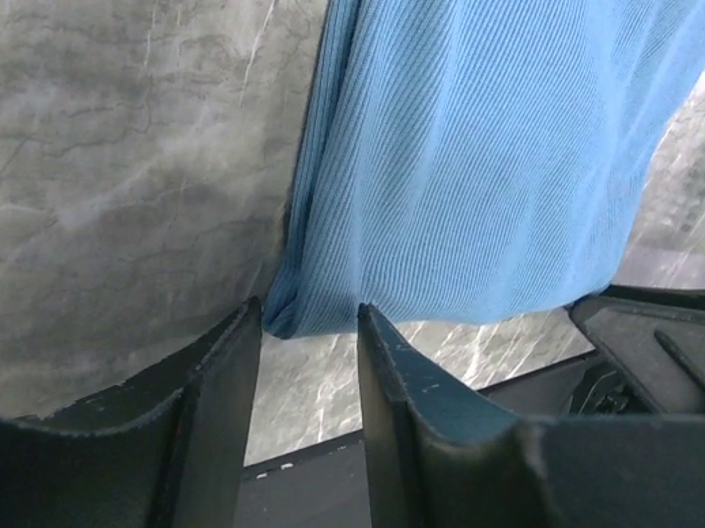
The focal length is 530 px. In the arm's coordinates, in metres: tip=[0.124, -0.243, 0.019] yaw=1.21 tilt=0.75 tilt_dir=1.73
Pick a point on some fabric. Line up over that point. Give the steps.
Fabric: pixel (509, 63)
Spot straight below the gripper: (306, 313)
Gap right in the image ≈ 0.070 m
Gap up in the image ≈ 0.060 m
Image right, in the arm's axes = (cos(yaw), sin(yaw)) = (cos(1.21), sin(1.21)) = (0.353, 0.936)
Image up, in the arm's axes = (-sin(yaw), cos(yaw)) = (-0.936, 0.353)
Move = gap right × image right + gap up × image up = 0.070 × (0.353, 0.936) + 0.060 × (-0.936, 0.353) = (-0.031, 0.087) m
Goal = tip + move = (0.124, -0.243) + (-0.031, 0.087) = (0.093, -0.156) m
Length of the move = √((-0.031)² + 0.087²) = 0.092 m
Lined up to begin with (within 0.02 m)? 0.092 ≥ 0.02, so no
